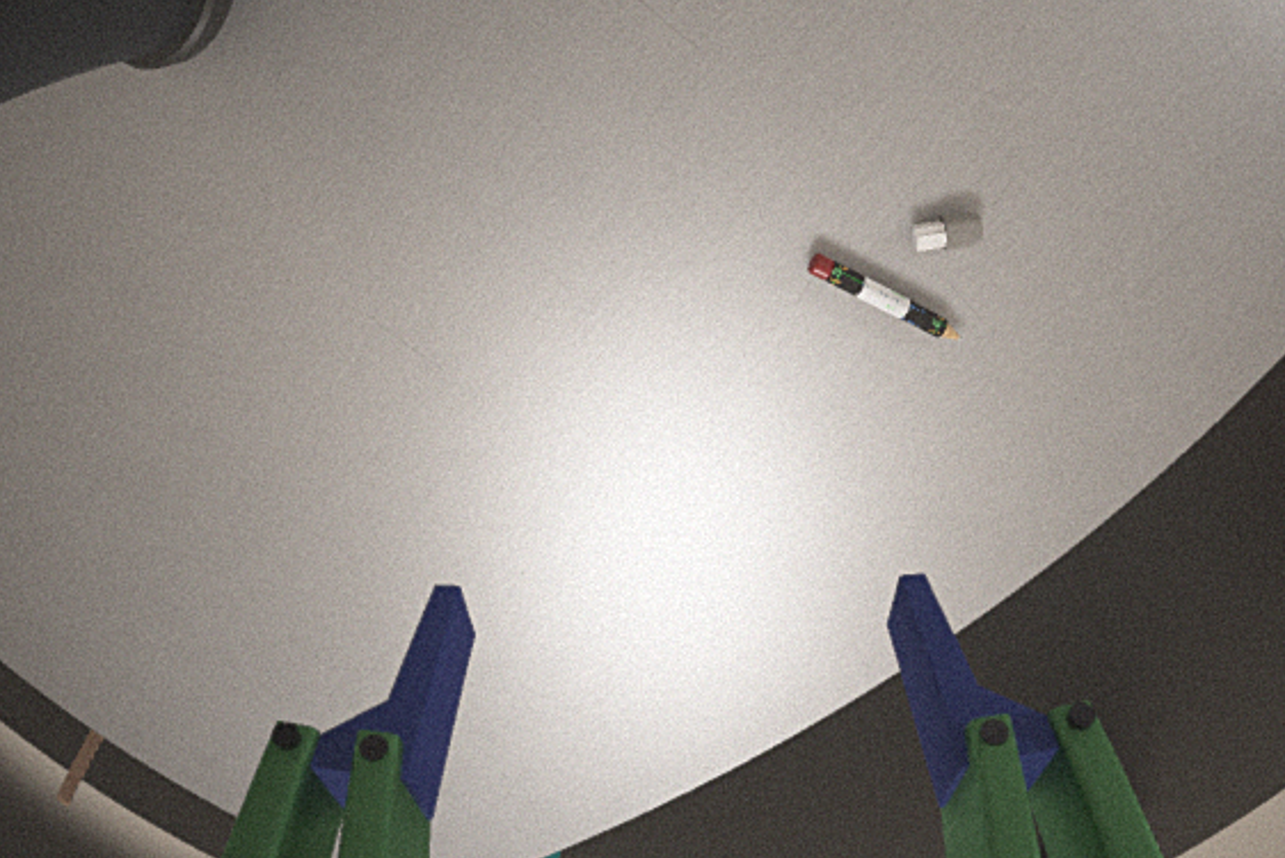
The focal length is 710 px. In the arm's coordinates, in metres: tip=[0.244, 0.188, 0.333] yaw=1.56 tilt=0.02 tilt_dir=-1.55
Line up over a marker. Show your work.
Marker: pixel (881, 296)
Going straight down, the gripper lands at: (683, 214)
Offset right in the picture: about 0.097 m
Offset up in the picture: about -0.038 m
Picture right, in the arm's axes = (cos(yaw), sin(yaw)) = (cos(1.56), sin(1.56)) = (0.011, 1.000)
Picture up, in the arm's axes = (-sin(yaw), cos(yaw)) = (-1.000, 0.011)
Move = offset right * picture right + offset up * picture up = 0.097 * (0.011, 1.000) + (-0.038) * (-1.000, 0.011) = (0.039, 0.097) m
Goal = tip + move = (0.244, 0.188) + (0.039, 0.097) = (0.283, 0.285) m
Distance to move = sqrt(0.039^2 + 0.097^2) = 0.105 m
Already lined up (within 0.02 m)? 0.105 >= 0.02, so no
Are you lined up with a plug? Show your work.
Plug: pixel (950, 232)
Going straight down, the gripper lands at: (683, 214)
Offset right in the picture: about 0.129 m
Offset up in the picture: about -0.004 m
Picture right, in the arm's axes = (cos(yaw), sin(yaw)) = (cos(1.56), sin(1.56)) = (0.011, 1.000)
Picture up, in the arm's axes = (-sin(yaw), cos(yaw)) = (-1.000, 0.011)
Move = offset right * picture right + offset up * picture up = 0.129 * (0.011, 1.000) + (-0.004) * (-1.000, 0.011) = (0.005, 0.129) m
Goal = tip + move = (0.244, 0.188) + (0.005, 0.129) = (0.249, 0.317) m
Distance to move = sqrt(0.005^2 + 0.129^2) = 0.129 m
Lined up (within 0.02 m)? 0.129 >= 0.02, so no
